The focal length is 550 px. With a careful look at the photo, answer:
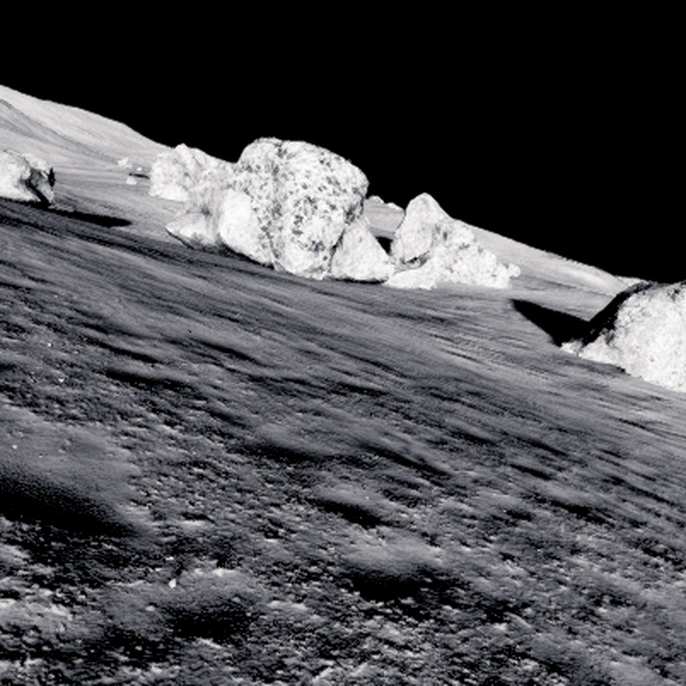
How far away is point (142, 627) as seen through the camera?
2.85 metres

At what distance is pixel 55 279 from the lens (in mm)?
10792

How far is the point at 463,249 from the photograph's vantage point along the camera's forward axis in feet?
153

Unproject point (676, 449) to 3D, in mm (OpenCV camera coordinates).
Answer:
(8556, 2736, 13396)

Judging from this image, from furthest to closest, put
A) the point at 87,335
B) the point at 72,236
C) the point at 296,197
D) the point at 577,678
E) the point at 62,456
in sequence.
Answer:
1. the point at 296,197
2. the point at 72,236
3. the point at 87,335
4. the point at 62,456
5. the point at 577,678

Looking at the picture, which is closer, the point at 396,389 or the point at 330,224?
the point at 396,389

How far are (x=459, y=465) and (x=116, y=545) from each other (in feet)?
15.7

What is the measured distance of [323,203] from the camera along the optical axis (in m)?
30.3

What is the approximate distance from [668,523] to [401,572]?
18.1ft

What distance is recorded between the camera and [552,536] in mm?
5746

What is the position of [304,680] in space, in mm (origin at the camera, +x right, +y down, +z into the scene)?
(-192, 1752, 2807)

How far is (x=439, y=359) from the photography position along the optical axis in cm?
1600

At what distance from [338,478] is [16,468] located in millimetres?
2778

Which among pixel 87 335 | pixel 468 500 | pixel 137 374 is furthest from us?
pixel 87 335

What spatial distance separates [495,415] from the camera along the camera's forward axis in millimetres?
11115

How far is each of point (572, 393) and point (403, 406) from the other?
1009 centimetres

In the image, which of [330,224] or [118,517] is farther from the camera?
[330,224]

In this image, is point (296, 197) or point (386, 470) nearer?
point (386, 470)

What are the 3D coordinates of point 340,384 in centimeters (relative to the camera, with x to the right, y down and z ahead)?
(-2, 74, 949)

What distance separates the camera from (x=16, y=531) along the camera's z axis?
10.9 feet

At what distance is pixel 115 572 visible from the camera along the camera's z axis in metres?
3.21

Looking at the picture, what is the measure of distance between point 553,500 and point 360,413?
293 centimetres

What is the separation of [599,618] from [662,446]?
10.8 meters
